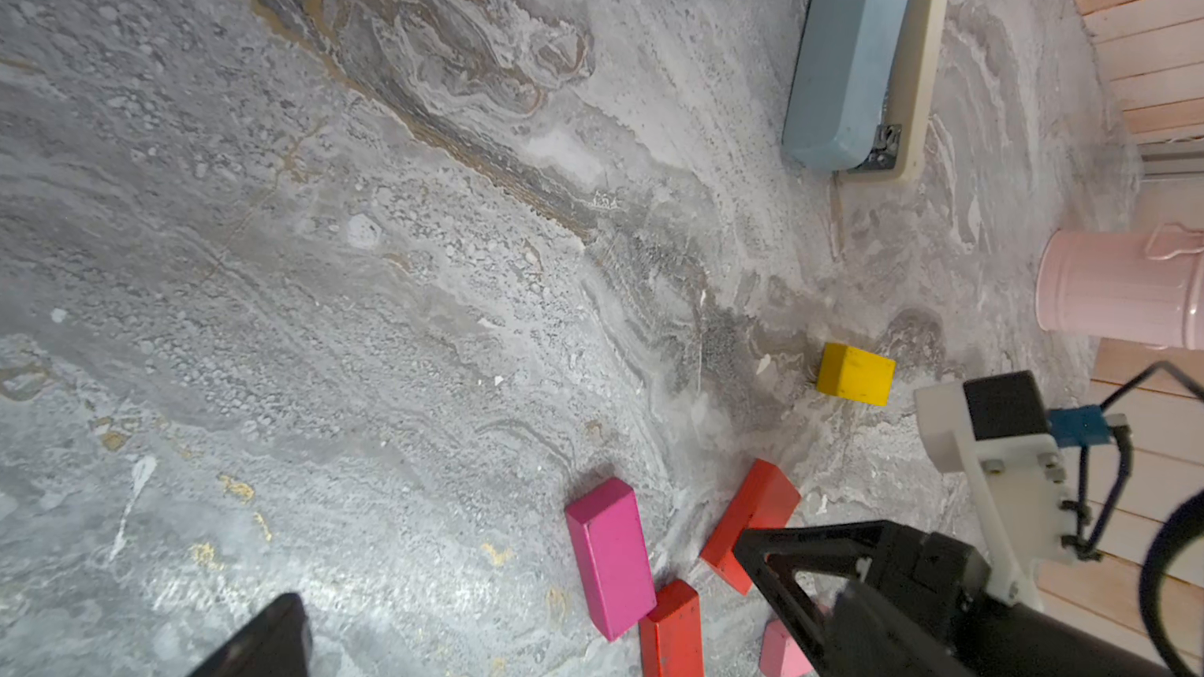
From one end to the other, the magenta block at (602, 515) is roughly 6 centimeters.
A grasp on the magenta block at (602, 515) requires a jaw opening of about 3 centimeters.
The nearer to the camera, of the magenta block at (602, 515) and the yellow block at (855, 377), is the magenta block.
